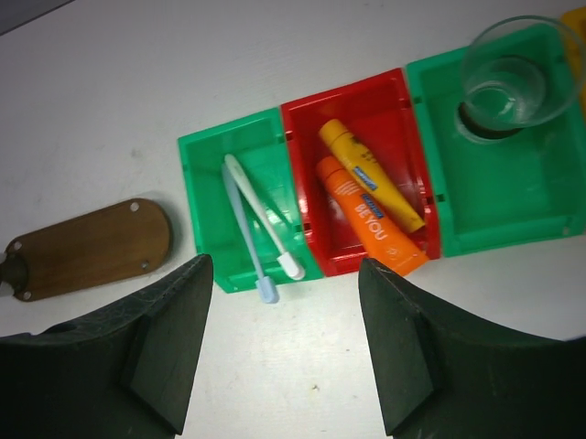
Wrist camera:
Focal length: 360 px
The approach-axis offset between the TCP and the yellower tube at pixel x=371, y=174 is 19cm.
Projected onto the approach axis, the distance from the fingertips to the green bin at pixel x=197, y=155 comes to 23cm.
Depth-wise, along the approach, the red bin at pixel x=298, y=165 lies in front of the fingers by 18cm.
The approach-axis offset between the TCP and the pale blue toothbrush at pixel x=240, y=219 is 18cm.
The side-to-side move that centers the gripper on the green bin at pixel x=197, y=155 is 10cm to the left.
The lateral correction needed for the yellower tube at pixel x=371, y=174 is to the right.
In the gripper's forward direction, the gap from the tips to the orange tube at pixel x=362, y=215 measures 15cm.
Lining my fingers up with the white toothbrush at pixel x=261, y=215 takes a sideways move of 3cm to the left.
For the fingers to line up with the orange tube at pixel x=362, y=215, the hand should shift 7cm to the right.
